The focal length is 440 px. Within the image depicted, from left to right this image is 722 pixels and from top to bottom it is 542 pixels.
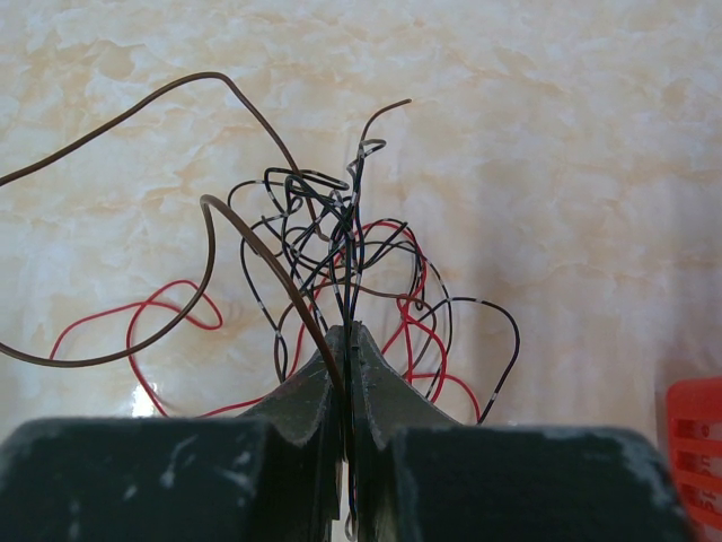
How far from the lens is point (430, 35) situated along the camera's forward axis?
0.28 m

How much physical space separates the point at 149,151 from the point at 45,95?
0.285 feet

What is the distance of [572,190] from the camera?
26.0 cm

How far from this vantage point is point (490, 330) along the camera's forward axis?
0.25 m

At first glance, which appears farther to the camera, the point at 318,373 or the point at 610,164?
the point at 610,164

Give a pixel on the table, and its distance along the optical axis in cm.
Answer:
[587,136], 26.6 cm

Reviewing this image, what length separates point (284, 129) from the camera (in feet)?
0.91

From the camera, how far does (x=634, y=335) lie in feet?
0.79

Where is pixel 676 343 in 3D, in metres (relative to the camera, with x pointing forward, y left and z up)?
(0.239, -0.173, -0.038)

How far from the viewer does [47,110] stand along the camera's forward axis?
288mm

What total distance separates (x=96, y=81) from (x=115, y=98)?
20 millimetres

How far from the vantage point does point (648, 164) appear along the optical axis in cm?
26.0

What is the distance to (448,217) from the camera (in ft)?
0.85

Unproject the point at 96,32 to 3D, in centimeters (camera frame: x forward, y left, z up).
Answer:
(29.9, 18.1, 16.6)

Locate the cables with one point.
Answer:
(343, 227)

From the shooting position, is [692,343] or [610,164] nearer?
[692,343]

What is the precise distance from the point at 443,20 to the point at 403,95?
0.199ft

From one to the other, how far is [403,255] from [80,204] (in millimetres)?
203
